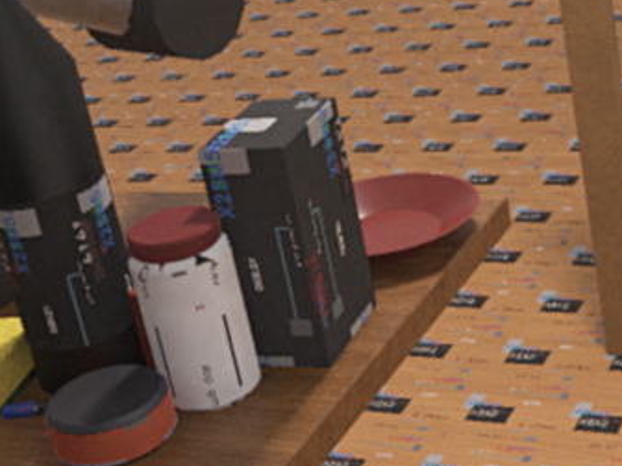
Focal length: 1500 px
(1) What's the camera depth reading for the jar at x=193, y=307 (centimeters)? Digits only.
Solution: 98.9
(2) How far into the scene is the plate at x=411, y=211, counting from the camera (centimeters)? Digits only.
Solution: 126.2
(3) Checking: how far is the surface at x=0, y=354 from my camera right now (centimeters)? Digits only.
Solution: 109.0
